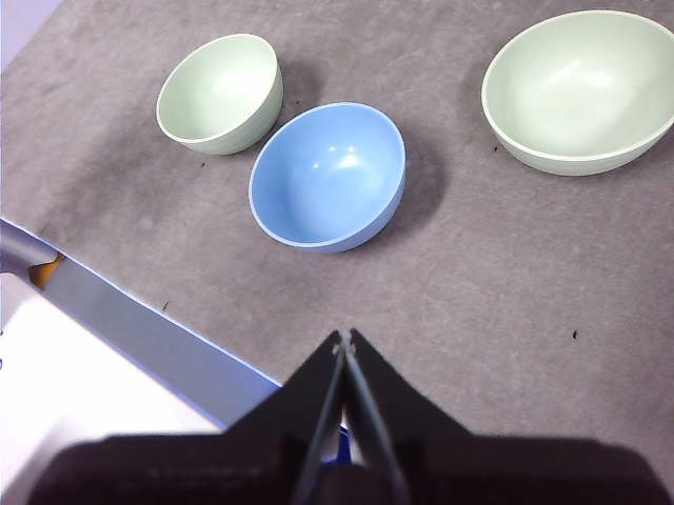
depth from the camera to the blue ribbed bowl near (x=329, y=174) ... 17.4 inches
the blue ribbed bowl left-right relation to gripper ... left
